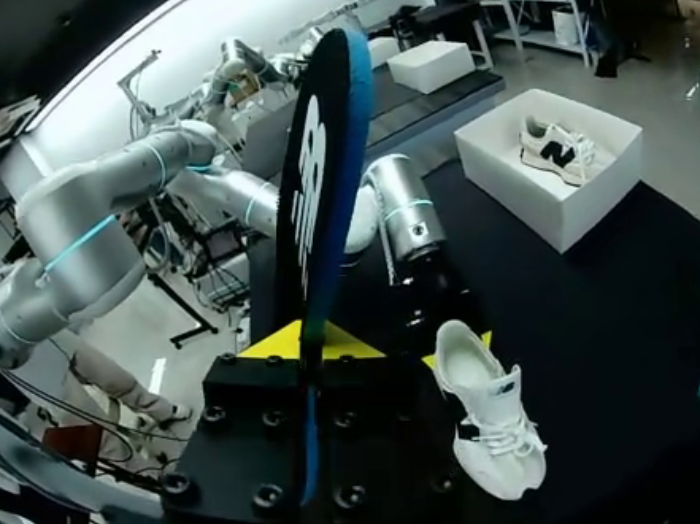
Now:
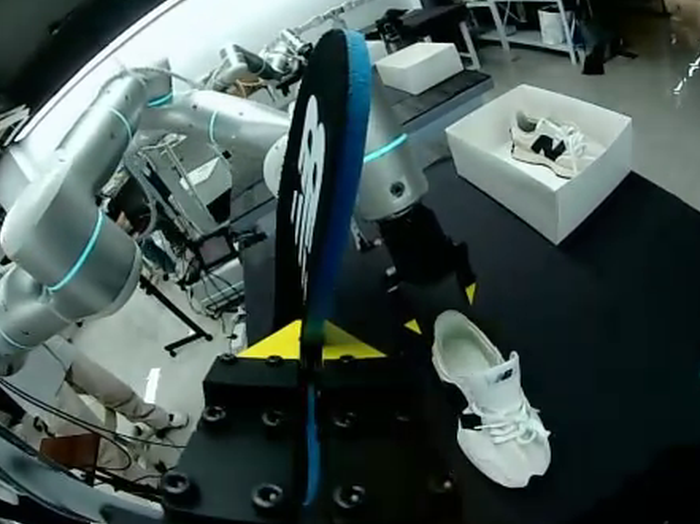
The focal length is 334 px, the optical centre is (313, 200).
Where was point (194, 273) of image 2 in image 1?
[201, 267]
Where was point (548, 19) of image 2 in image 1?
[562, 20]
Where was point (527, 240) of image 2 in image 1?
[532, 248]
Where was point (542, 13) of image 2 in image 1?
[555, 13]
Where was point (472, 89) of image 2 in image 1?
[483, 90]
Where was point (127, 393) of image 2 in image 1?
[130, 382]
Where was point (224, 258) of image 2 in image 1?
[231, 252]
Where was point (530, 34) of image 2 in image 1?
[544, 34]
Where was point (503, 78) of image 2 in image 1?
[516, 79]
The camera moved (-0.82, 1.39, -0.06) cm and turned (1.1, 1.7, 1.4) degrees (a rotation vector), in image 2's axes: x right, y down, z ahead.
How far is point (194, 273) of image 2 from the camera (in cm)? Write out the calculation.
Match in image 1: (201, 267)
Lens distortion: too large to triangulate
Depth by eye ≈ 203.0 cm
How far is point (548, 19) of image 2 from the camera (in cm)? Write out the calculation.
Match in image 1: (562, 20)
Lens distortion: too large to triangulate
Depth by eye ≈ 237.0 cm
